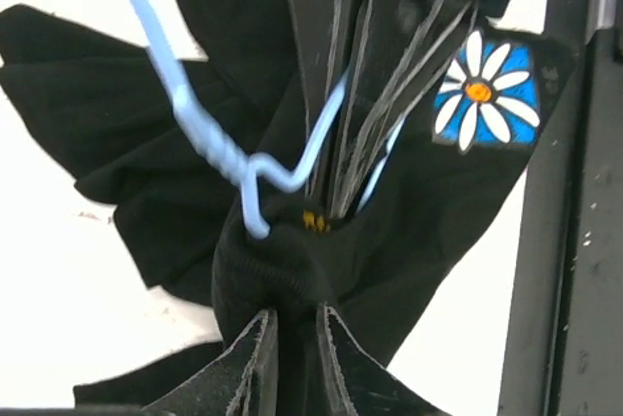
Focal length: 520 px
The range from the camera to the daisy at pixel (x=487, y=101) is 34.0cm.
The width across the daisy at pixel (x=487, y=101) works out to 6.5cm.
